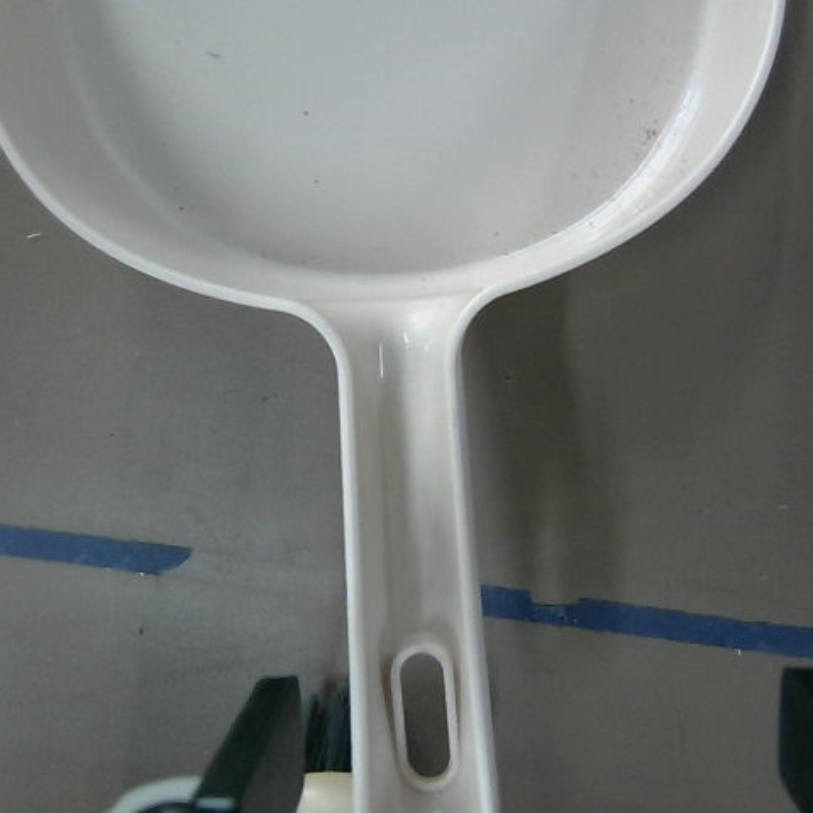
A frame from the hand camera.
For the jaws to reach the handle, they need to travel 3.0 centimeters to the left, 0.7 centimeters up and 2.3 centimeters forward.
